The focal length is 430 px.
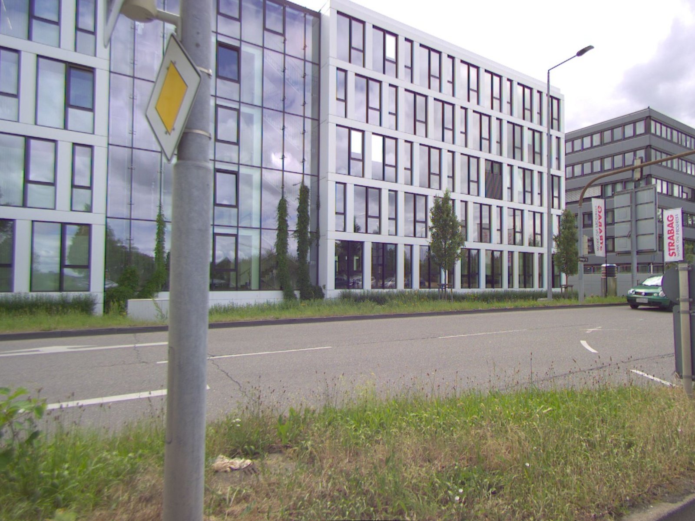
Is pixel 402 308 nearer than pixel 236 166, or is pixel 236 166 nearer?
pixel 402 308

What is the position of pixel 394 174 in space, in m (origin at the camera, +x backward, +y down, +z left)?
(-29.43, -5.69, -3.30)

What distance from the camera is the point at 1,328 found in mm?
9108

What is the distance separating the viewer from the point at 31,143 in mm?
20823

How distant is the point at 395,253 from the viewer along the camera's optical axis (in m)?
29.2

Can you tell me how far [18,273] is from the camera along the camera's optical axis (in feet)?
62.3

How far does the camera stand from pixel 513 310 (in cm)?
1482

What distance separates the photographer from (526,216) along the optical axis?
1429 inches

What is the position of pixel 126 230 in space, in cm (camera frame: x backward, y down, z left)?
(-2207, -143, 1100)

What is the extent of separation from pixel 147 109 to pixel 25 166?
2177 centimetres

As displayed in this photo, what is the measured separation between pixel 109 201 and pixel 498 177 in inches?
1094

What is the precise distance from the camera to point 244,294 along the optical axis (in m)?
25.1

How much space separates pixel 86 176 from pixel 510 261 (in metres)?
29.9

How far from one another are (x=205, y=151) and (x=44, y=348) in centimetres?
772

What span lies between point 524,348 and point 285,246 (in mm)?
19713

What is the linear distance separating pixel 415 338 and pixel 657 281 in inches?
210

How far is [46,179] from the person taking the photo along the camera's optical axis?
19994 millimetres

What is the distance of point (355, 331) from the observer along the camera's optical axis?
10053mm

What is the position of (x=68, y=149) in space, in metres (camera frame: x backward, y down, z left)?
(-20.04, -4.80, 12.52)

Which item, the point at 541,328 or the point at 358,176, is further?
the point at 358,176

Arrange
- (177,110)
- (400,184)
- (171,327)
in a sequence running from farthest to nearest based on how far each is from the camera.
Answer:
(400,184), (171,327), (177,110)

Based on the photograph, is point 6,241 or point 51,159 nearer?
point 51,159

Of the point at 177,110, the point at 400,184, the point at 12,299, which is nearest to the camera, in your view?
the point at 177,110
